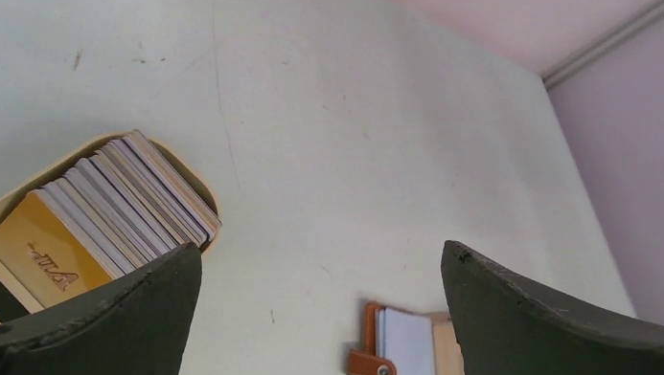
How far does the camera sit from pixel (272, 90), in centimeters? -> Pixel (272, 90) sits about 42.1 cm away.
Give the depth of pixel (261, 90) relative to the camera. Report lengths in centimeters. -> Its depth is about 41.3 cm.
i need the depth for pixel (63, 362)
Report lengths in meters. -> Looks like 0.069 m.
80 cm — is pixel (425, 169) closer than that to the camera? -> yep
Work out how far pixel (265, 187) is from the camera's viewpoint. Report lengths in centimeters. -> The depth is 36.4 cm.
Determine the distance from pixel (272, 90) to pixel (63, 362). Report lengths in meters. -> I get 0.375 m.
